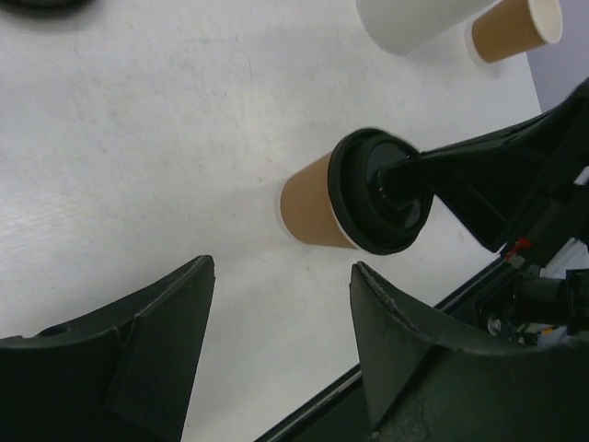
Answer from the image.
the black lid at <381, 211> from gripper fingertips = 10.5 cm
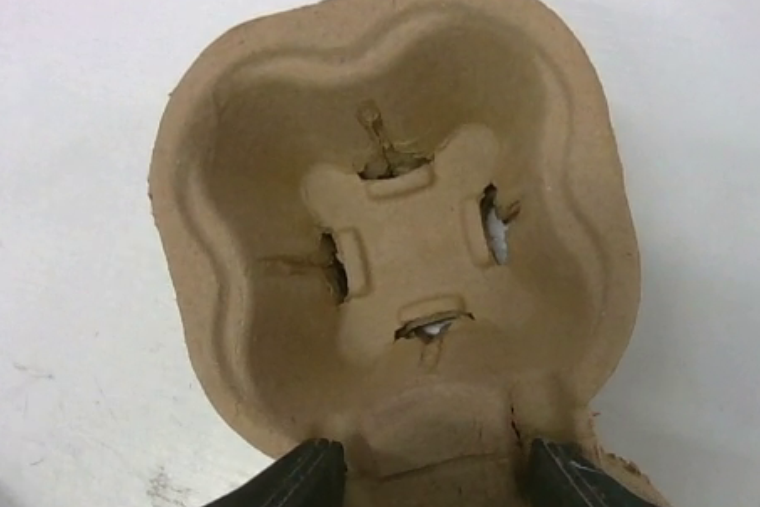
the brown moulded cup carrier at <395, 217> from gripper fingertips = 5.3 cm
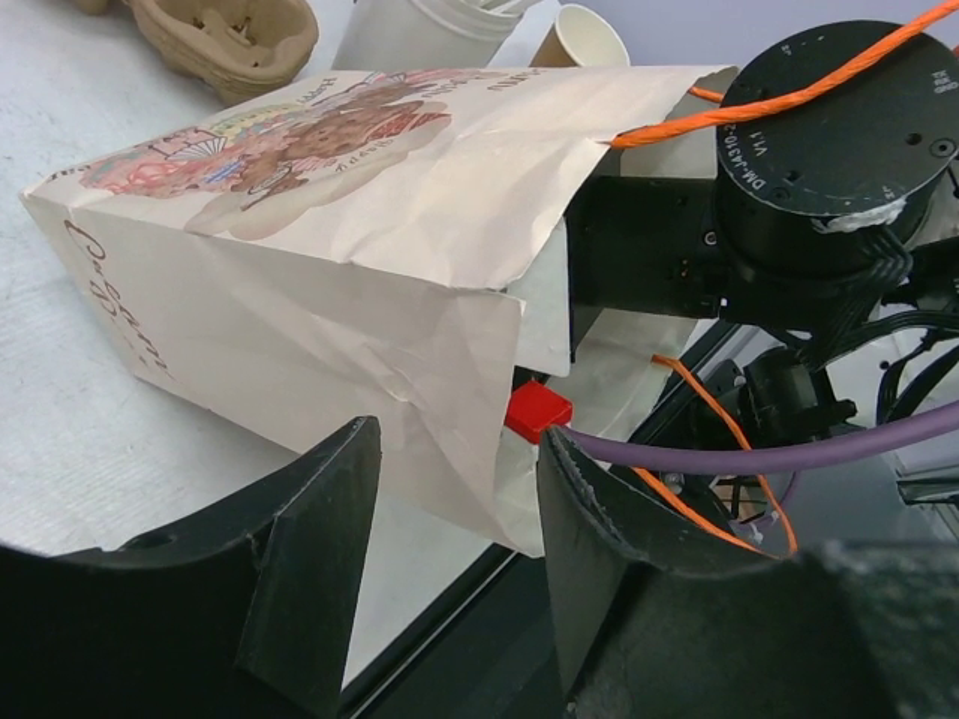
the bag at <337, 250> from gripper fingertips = 7.1 cm
